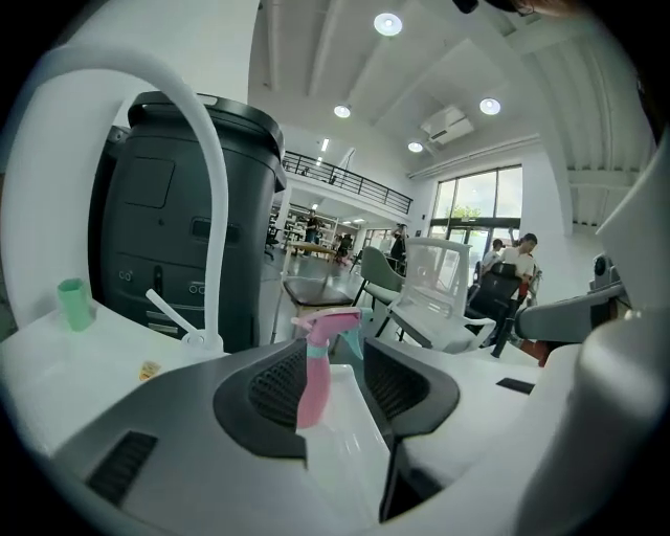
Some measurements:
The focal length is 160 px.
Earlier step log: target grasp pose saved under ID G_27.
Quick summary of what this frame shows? A wide-angle wrist view of a gripper around a pink spray bottle at a white surface with a faucet, with a large dark bin, chairs and people in a bright open workspace behind.
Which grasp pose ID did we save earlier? G_27
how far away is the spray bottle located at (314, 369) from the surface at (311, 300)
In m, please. I'd say 0.66 metres.
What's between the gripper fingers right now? A pink spray bottle
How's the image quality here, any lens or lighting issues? Brightly lit and fairly clear, with strong fisheye distortion and dark corners.
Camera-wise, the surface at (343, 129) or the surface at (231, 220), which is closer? The surface at (231, 220), it seems.
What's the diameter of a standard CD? 120 mm
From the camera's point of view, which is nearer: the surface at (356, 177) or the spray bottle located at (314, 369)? Looks like the spray bottle located at (314, 369).
